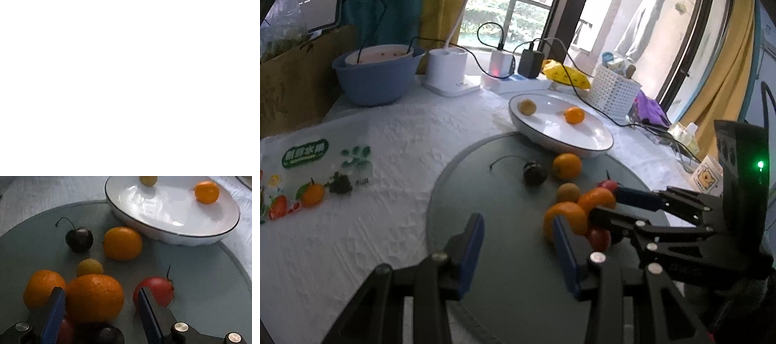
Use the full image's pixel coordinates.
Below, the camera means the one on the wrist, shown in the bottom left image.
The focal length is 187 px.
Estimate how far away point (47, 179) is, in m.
0.316
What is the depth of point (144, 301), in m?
0.102
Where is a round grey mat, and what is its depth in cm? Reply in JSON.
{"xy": [209, 286], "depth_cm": 15.3}
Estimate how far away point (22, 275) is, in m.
0.178
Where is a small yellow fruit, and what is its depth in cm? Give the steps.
Pixel: (89, 267)
Edges: (76, 268), (102, 265)
Size in the image = sqrt((102 - 76)^2 + (268 - 265)^2) = 26 px
Actual size: about 2.2 cm
Distance = focal length * actual size / size in the image = 187 * 2.2 / 26 = 15.8 cm
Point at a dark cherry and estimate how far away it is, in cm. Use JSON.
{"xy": [105, 340], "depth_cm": 11.0}
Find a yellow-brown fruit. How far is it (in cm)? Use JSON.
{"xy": [148, 176], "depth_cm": 25.4}
